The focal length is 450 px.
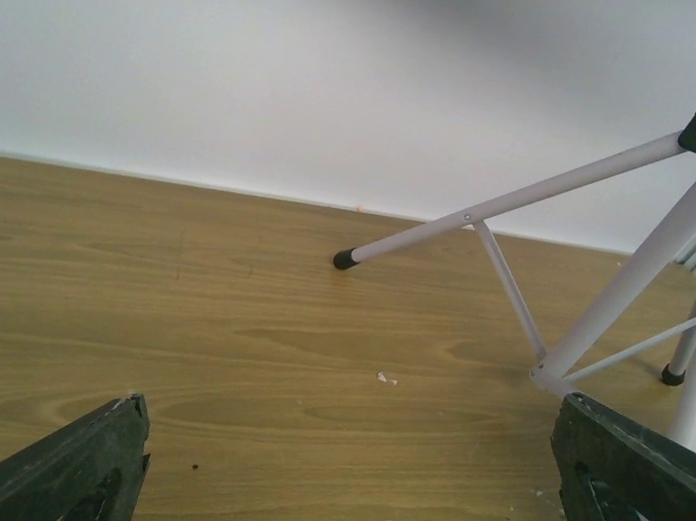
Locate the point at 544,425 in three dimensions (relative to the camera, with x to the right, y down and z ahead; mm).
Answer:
(167, 140, 373)

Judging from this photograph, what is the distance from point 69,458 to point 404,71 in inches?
19.91

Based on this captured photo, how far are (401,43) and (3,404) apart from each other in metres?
0.469

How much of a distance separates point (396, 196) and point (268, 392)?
1.174 ft

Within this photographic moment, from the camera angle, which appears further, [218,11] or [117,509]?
[218,11]

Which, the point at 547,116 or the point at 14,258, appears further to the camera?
the point at 547,116

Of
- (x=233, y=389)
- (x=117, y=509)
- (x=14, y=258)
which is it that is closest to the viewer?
(x=117, y=509)

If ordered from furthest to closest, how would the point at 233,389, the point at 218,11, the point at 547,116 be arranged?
the point at 547,116 → the point at 218,11 → the point at 233,389

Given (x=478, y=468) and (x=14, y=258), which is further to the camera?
(x=14, y=258)

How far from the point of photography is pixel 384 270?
484 millimetres

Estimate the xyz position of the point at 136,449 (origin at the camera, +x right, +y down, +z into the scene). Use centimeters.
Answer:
(-4.4, 3.9, 9.0)

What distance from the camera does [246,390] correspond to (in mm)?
315

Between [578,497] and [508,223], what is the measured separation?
615mm

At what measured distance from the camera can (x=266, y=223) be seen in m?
0.488

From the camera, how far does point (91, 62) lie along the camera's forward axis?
0.435 metres

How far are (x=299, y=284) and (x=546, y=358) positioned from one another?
0.224m

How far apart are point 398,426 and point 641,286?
19.3cm

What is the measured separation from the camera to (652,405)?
17.19 inches

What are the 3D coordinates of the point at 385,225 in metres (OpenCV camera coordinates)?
(0.047, -0.044, 0.561)

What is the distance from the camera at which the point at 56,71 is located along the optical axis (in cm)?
43.4

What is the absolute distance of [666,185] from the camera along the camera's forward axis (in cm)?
68.1

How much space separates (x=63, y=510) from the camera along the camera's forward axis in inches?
2.69

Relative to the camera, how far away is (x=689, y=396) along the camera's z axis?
0.216 metres
